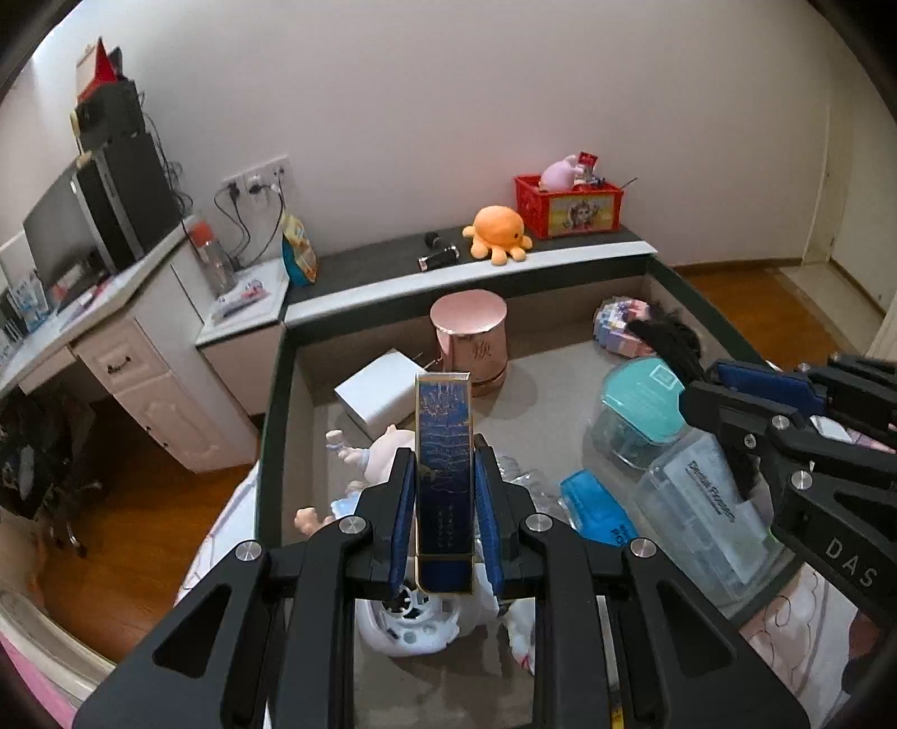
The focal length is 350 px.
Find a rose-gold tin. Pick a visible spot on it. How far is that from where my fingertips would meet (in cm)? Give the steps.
Where the fingertips would meet: pixel (439, 459), depth: about 13.1 cm
Rose-gold tin: pixel (471, 342), depth: about 19.0 cm
Forward = object depth - fingertip depth = 19.0 - 13.1 = 5.9 cm
Right of the fingertips: about 1.8 cm
Down from the fingertips: about -4.9 cm
Straight-line distance = sqrt(forward^2 + right^2 + down^2) = sqrt(5.9^2 + 1.8^2 + (-4.9)^2) = 7.9 cm
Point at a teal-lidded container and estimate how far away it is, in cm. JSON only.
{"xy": [639, 404], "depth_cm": 15.6}
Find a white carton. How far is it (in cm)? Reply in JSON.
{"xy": [379, 393], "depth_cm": 20.0}
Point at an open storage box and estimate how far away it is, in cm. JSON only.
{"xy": [278, 393], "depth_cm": 17.5}
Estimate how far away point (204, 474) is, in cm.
100.4
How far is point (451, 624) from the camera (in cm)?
9.3
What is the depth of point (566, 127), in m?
0.94
